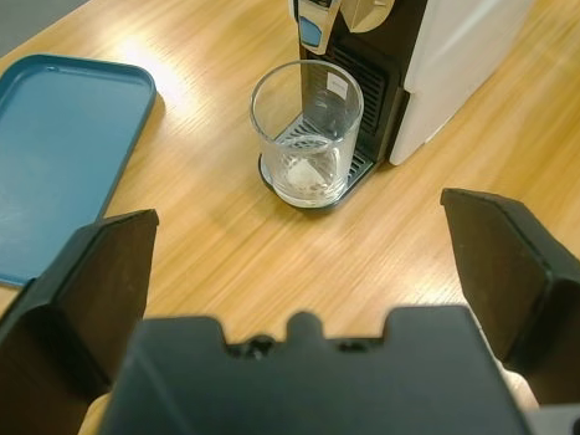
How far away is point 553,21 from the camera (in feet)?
1.351

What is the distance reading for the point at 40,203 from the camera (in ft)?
1.103

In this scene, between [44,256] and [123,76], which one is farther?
[123,76]

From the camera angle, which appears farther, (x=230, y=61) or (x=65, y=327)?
(x=230, y=61)

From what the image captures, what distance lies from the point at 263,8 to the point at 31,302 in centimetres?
45.3

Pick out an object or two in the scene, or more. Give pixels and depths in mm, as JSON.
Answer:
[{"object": "coffee", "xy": [304, 170], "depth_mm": 257}]

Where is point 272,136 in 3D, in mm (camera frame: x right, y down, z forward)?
(-14, -64, 293)

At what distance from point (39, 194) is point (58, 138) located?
6.3 cm

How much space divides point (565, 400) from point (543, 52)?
1.445ft

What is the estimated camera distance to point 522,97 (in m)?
0.368

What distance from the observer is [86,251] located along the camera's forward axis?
83mm

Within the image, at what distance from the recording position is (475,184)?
32.9cm

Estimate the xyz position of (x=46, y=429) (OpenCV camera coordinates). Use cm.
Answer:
(-4.6, 4.0, 6.8)

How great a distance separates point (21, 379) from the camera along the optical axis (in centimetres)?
6.5

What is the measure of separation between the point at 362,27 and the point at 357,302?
0.620 ft

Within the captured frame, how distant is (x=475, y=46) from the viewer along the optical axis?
0.268 metres

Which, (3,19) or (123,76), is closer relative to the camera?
(123,76)

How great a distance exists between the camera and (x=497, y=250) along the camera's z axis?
0.088 meters
